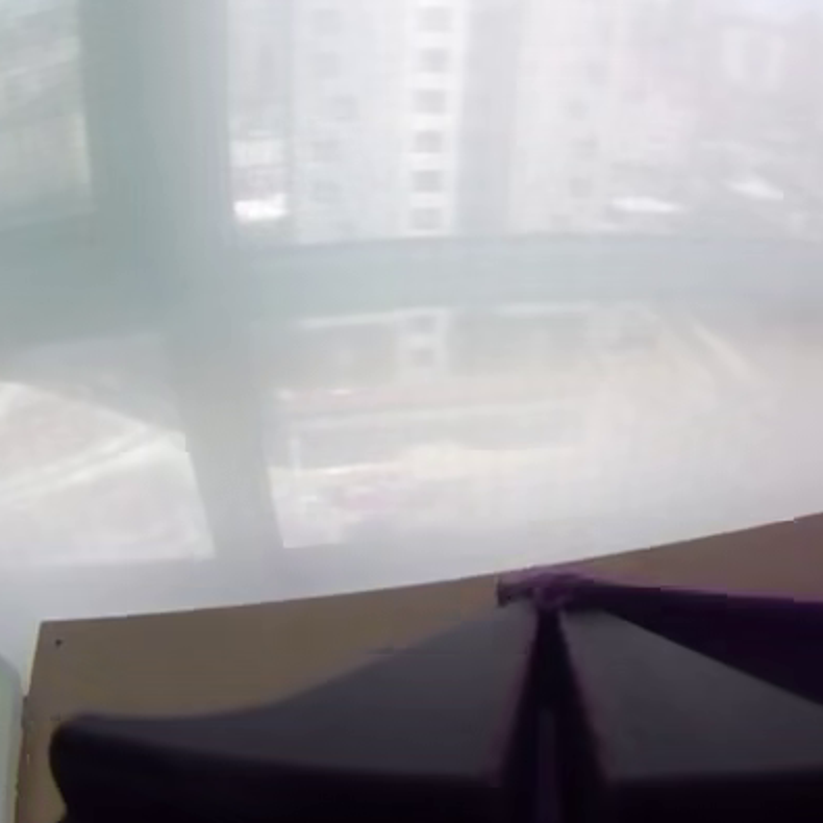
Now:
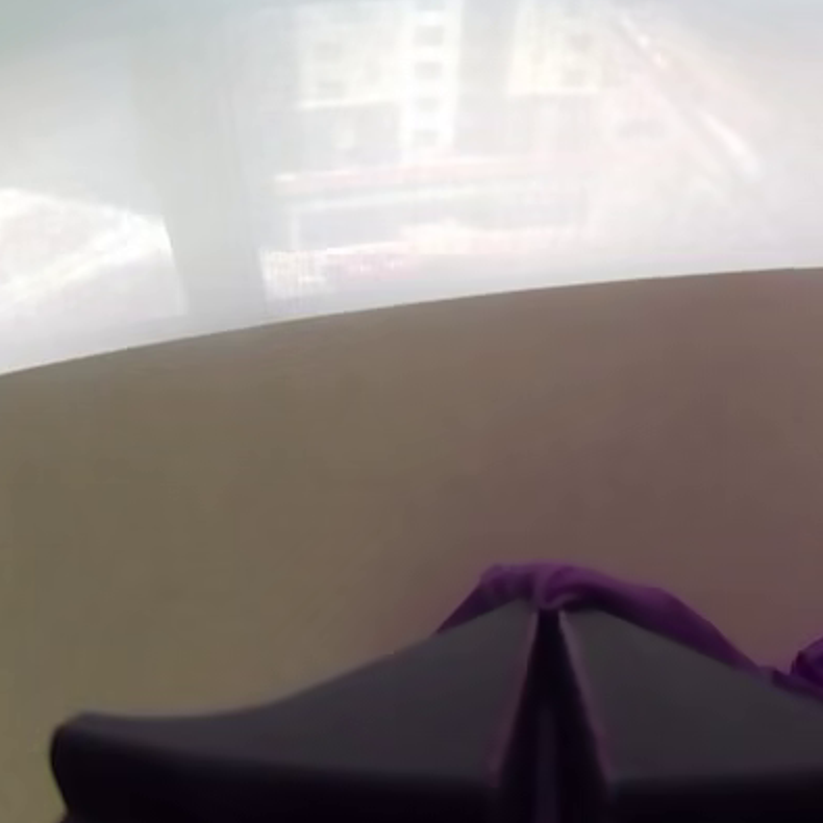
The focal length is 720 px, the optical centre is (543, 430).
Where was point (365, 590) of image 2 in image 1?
hidden
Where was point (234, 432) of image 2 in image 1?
[271, 671]
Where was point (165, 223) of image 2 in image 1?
[200, 480]
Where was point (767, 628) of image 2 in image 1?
hidden
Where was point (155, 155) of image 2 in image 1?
[193, 424]
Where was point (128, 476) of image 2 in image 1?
[187, 698]
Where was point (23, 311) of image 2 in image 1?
[73, 537]
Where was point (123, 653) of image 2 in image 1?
out of view
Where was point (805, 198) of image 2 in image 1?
[748, 447]
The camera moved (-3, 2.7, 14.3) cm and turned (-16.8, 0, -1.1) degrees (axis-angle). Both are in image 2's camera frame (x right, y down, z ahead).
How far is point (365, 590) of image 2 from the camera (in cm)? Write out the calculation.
In image 1: hidden, so can't triangulate
Depth by eye ≈ 36.6 cm
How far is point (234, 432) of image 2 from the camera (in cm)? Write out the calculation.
In image 1: (271, 671)
Lens distortion: too large to triangulate
Depth by eye ≈ 41.4 cm
